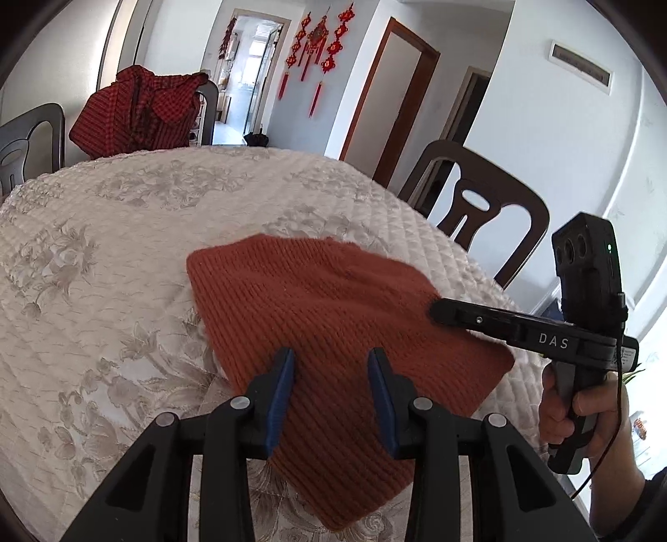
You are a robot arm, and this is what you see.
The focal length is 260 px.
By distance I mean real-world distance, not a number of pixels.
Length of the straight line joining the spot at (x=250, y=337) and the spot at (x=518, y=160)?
About 58.7 in
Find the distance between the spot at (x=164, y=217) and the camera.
About 9.3 in
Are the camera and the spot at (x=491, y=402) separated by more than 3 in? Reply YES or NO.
YES
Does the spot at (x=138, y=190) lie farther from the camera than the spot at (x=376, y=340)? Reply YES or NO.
YES
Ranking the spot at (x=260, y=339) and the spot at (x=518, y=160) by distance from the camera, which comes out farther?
The spot at (x=518, y=160)
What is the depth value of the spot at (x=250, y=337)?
About 5.4 in
